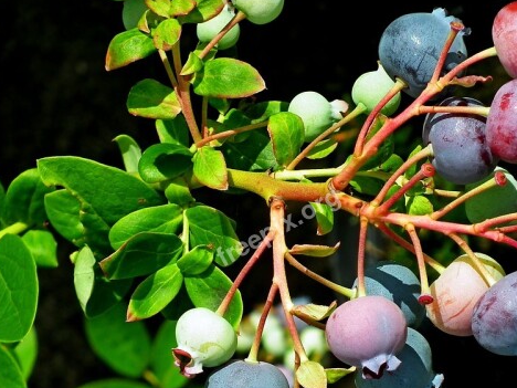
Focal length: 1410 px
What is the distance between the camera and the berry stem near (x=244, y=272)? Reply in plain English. The berry stem near (x=244, y=272) appears at a camera distance of 20.9 cm.
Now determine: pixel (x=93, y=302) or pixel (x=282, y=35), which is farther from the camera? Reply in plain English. Of pixel (x=93, y=302) and pixel (x=282, y=35), the camera is farther from pixel (x=282, y=35).
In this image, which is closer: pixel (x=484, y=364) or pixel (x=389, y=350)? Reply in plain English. Between pixel (x=484, y=364) and pixel (x=389, y=350), the lens is nearest to pixel (x=389, y=350).
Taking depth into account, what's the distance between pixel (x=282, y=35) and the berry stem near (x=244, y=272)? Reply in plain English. The direct distance between pixel (x=282, y=35) and the berry stem near (x=244, y=272) works out to 14.9 cm.
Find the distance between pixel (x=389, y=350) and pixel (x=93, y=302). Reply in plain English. Straight-line distance, pixel (x=389, y=350) to pixel (x=93, y=302): 6.1 cm.
